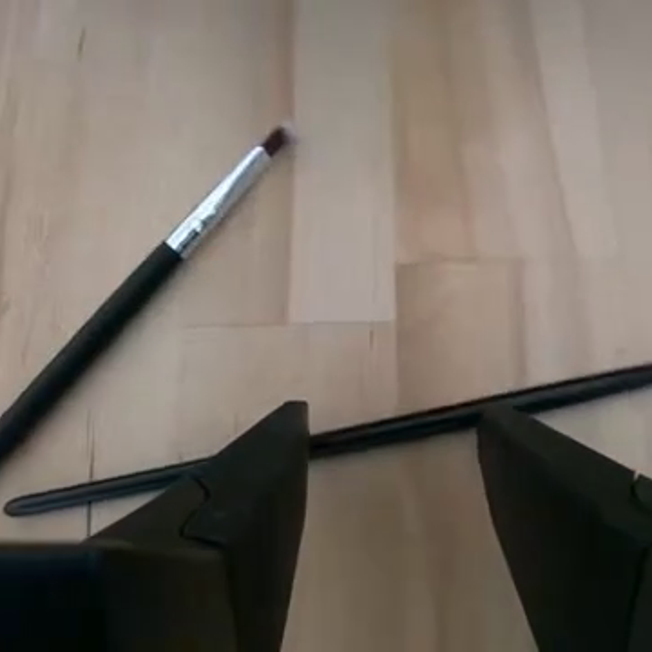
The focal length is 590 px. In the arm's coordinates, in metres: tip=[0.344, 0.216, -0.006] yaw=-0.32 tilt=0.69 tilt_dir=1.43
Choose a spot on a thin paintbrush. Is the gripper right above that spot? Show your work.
Thin paintbrush: at (424, 424)
Where the gripper would land: (400, 438)
Offset right in the image ≈ 0.004 m
Offset up in the image ≈ 0.003 m
Image right, in the arm's axes = (cos(yaw), sin(yaw)) = (cos(-0.32), sin(-0.32)) = (0.949, -0.315)
Image up, in the arm's axes = (-sin(yaw), cos(yaw)) = (0.315, 0.949)
Move = offset right * image right + offset up * image up = 0.004 * (0.949, -0.315) + 0.003 * (0.315, 0.949) = (0.005, 0.002) m
Target = tip + move = (0.344, 0.216) + (0.005, 0.002) = (0.349, 0.218) m
Length of the move = sqrt(0.005^2 + 0.002^2) = 0.005 m
Lined up (within 0.02 m)? 0.005 < 0.02, so yes
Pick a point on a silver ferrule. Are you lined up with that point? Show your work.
Silver ferrule: at (216, 207)
Where the gripper would land: (400, 438)
Offset right in the image ≈ -0.040 m
Offset up in the image ≈ 0.053 m
Image right, in the arm's axes = (cos(yaw), sin(yaw)) = (cos(-0.32), sin(-0.32)) = (0.949, -0.315)
Image up, in the arm's axes = (-sin(yaw), cos(yaw)) = (0.315, 0.949)
Move = offset right * image right + offset up * image up = -0.040 * (0.949, -0.315) + 0.053 * (0.315, 0.949) = (-0.021, 0.063) m
Target = tip + move = (0.344, 0.216) + (-0.021, 0.063) = (0.323, 0.279) m
Length of the move = sqrt((-0.021)^2 + 0.063^2) = 0.066 m
Lined up (within 0.02 m)? 0.066 >= 0.02, so no
